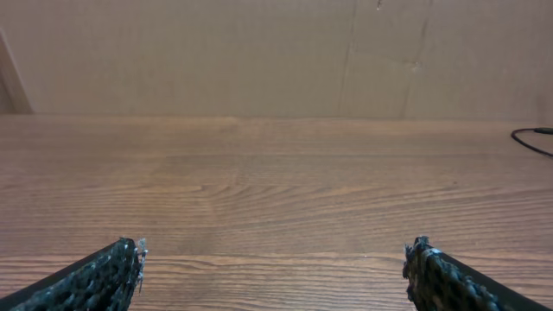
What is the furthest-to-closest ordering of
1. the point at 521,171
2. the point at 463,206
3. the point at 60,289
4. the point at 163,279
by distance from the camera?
the point at 521,171 > the point at 463,206 > the point at 163,279 > the point at 60,289

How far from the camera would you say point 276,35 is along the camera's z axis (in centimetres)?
54.3

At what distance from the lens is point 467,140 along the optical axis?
0.545 metres

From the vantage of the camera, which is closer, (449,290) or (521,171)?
(449,290)

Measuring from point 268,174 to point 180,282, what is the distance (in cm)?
20.4

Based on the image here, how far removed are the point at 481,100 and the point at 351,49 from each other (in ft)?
1.070

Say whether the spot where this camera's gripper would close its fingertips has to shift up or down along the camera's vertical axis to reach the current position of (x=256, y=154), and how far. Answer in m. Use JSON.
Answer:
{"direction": "up", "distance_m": 0.037}

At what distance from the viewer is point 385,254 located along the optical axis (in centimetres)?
30.4

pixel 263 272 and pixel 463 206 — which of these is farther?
pixel 463 206

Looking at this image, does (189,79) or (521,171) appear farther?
(189,79)

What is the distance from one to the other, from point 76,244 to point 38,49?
460 millimetres

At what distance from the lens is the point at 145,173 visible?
42.5 cm

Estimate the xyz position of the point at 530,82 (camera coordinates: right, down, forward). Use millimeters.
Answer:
(547, -159, 602)

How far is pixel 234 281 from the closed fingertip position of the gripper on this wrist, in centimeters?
20.1

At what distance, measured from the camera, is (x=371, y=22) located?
1.763 feet

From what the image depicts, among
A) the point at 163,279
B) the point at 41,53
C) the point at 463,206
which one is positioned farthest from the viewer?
the point at 41,53

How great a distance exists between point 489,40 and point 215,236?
0.639 metres

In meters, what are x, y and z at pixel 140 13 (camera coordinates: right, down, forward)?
(-0.255, -0.266, 0.518)

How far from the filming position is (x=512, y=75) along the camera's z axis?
23.37 inches

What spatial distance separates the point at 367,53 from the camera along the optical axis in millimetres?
565

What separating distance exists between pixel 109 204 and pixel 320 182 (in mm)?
287

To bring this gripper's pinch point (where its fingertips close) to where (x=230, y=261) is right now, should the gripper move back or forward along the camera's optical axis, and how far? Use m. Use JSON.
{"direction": "forward", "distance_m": 0.196}

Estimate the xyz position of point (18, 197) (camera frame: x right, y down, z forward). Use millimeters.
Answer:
(-345, 55, 370)

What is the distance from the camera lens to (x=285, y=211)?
360 mm

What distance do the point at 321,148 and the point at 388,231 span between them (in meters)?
0.207

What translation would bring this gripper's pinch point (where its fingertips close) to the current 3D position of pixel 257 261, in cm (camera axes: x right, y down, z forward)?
(-2.0, 7.6, 19.7)

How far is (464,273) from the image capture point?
2.82 inches
